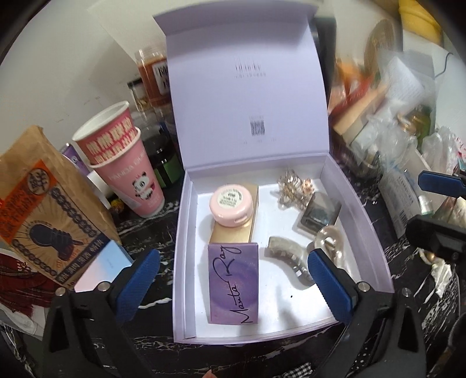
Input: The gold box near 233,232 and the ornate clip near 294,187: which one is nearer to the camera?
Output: gold box
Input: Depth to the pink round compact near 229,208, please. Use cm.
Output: 19.4
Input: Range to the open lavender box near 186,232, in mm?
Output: 211
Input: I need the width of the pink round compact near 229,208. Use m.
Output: 0.049
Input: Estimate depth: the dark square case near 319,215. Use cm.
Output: 20.7
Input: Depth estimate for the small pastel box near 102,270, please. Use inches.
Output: 7.4
